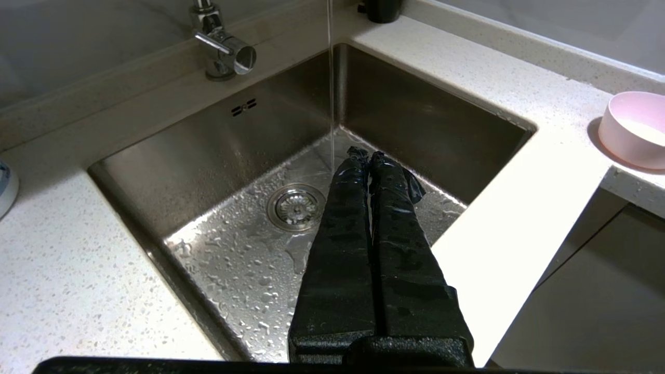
Can you tell me which is farther away, point 396,91 or point 39,27?
A: point 39,27
B: point 396,91
B
How far is point 580,283 away from point 244,201?
A: 120.3 cm
B: 34.1 cm
C: 64.0 cm
C
Tell me which of point 475,243 and point 580,283 sits nearer to the lens.
A: point 475,243
B: point 580,283
A
Give the depth of point 244,201 relative to the camera.
A: 66.4 cm
B: 113.4 cm
C: 193.6 cm
A
Does point 359,66 lie farther from the camera than point 492,267?
A: Yes
B: No
A
Distance from point 396,91 to point 475,243?
A: 9.2 cm
B: 76.6 cm
C: 37.8 cm
D: 18.6 cm
C
In three-dimensional space, how far apart are point 359,66 and point 39,27?
A: 49.6 cm
B: 32.9 cm
A
